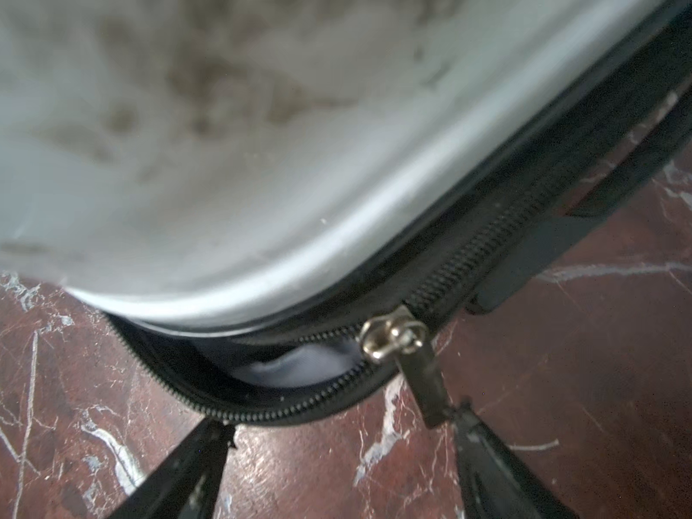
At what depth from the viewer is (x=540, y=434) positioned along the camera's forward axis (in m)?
0.168

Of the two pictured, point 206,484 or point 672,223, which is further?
point 672,223

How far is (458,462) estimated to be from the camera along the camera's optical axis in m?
0.092

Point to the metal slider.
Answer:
[391,337]

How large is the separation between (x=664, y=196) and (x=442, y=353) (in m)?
0.165

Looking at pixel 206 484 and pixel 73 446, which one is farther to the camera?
pixel 73 446

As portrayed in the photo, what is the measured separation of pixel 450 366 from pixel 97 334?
0.911ft

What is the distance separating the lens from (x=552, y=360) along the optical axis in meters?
0.176

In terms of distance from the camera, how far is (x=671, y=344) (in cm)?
16.8

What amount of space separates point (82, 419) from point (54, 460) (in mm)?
33

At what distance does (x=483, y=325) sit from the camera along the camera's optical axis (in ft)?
0.614

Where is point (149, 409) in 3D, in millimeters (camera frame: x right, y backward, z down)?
(-146, -212, 104)

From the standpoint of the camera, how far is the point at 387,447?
179mm

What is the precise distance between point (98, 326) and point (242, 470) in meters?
0.167

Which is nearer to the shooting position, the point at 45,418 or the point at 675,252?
the point at 675,252

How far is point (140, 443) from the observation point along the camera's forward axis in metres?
0.207

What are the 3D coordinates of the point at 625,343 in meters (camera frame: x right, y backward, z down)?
(0.159, -0.172, 0.045)

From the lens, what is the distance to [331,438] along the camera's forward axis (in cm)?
18.6
